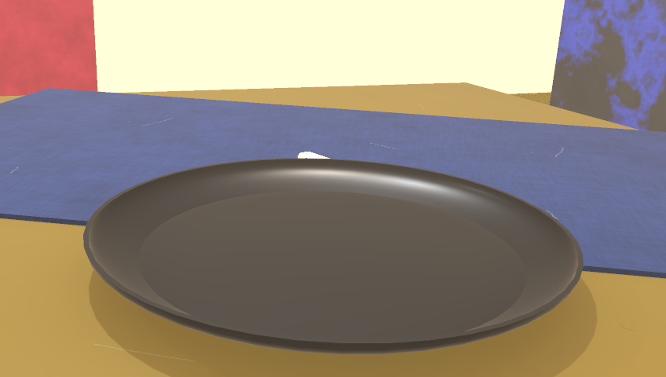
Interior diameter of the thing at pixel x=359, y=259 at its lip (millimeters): 225 millimetres
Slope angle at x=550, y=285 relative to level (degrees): 28°
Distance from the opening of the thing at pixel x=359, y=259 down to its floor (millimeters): 15 millimetres
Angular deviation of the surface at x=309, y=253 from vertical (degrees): 90°
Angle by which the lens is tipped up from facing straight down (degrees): 72°
